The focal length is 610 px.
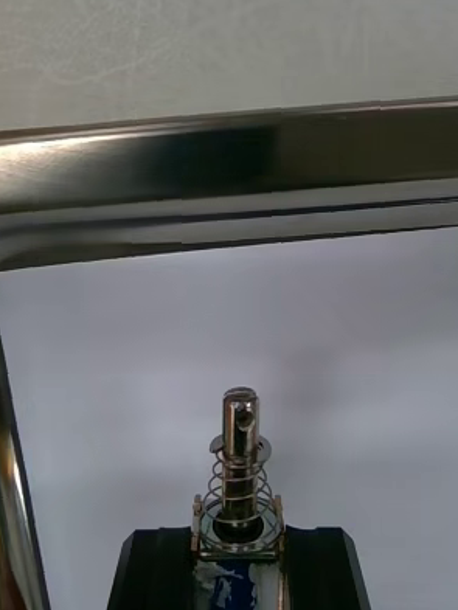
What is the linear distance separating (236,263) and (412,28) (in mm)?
55

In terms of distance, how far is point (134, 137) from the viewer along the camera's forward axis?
84mm

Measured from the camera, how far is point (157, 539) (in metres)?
0.10

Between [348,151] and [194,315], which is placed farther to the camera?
[194,315]

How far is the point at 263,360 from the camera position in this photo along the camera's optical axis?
4.90 inches

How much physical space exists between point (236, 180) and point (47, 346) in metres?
0.06

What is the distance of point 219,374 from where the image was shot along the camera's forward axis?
125 mm

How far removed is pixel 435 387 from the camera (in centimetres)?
12.8

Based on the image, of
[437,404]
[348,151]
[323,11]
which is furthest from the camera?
[437,404]

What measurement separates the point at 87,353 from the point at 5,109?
4.9cm

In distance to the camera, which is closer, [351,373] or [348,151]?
[348,151]

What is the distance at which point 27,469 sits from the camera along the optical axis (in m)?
0.13

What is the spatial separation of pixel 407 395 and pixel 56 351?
72 millimetres

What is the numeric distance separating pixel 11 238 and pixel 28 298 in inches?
0.58

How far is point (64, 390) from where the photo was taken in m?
0.12

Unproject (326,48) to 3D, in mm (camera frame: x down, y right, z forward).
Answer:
(-48, 18, 111)

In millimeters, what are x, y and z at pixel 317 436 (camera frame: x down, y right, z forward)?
(27, 19, 130)

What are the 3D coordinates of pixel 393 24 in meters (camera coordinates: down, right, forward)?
(-0.053, 0.031, 0.110)

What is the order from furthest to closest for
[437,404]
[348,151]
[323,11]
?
[437,404] > [323,11] > [348,151]

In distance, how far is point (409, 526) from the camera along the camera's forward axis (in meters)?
0.14

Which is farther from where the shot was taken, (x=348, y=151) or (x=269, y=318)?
(x=269, y=318)

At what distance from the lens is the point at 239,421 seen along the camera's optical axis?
0.326ft

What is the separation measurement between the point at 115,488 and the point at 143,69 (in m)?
0.08
